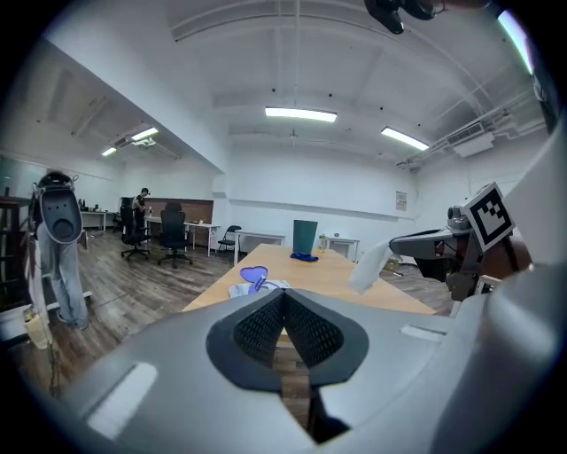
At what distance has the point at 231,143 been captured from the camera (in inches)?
127.02

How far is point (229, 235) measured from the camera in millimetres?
3377

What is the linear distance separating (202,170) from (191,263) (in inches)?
104.89

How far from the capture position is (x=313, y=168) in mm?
3285

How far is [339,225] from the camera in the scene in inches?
130.92

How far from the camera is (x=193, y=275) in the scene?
1.872 meters

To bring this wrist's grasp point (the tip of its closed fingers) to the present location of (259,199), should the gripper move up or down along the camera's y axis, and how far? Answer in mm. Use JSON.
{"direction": "up", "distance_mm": 647}

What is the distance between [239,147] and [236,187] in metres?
1.161

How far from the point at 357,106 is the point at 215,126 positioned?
2937mm

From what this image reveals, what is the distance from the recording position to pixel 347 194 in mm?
3269

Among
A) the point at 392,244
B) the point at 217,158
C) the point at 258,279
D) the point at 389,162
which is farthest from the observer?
the point at 389,162

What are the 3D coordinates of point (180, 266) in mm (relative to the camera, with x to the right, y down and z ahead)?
(-1909, 804, 2048)

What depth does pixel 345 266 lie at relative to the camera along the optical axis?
847mm

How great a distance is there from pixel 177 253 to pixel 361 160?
17.485ft

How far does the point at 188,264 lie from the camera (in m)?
2.225

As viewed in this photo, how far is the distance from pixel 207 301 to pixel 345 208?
3532mm

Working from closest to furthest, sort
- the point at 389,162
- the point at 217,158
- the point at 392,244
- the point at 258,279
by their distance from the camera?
the point at 392,244 → the point at 258,279 → the point at 217,158 → the point at 389,162

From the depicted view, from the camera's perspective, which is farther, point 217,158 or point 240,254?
point 240,254

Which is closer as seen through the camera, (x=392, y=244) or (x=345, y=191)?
(x=392, y=244)

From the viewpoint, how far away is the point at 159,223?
3.210 m

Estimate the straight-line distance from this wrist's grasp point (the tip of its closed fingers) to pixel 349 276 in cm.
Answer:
70.8

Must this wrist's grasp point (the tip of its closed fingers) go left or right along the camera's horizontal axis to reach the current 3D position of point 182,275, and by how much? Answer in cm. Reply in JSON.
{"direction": "left", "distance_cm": 163.1}

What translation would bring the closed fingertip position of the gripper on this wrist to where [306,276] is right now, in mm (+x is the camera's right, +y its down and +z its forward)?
(111, 216, 533)

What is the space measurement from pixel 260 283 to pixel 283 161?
3.413 m

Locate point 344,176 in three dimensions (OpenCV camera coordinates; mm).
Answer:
(1612, -1230, 3264)

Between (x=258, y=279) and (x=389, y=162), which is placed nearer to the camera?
(x=258, y=279)

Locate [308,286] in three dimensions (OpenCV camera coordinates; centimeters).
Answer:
(10.6, 26.9, 52.5)
